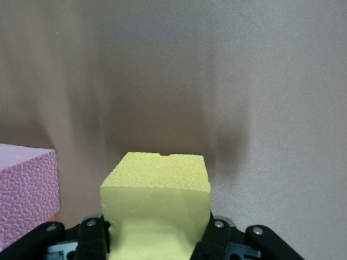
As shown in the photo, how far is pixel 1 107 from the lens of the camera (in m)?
0.19

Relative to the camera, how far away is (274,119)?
0.15 meters

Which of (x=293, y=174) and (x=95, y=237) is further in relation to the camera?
(x=293, y=174)

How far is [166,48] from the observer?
158 millimetres

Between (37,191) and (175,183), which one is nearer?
(175,183)

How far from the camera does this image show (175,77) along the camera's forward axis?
0.16 metres

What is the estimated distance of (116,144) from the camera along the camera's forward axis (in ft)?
0.58

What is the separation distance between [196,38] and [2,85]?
0.17m

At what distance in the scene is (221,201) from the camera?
0.563 ft

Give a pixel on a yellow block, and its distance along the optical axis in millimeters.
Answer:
(158, 201), 111 millimeters

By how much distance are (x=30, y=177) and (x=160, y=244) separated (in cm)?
11.6

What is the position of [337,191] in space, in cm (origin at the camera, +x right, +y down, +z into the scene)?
(12.2, 4.4, 15.6)

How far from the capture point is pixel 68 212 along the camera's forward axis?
0.648ft

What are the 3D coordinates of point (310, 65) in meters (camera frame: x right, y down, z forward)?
(0.094, -0.047, 0.144)

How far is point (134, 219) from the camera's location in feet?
0.38

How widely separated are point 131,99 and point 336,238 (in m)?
0.19

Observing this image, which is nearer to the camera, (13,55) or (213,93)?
(213,93)

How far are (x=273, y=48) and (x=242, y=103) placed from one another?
0.140 feet
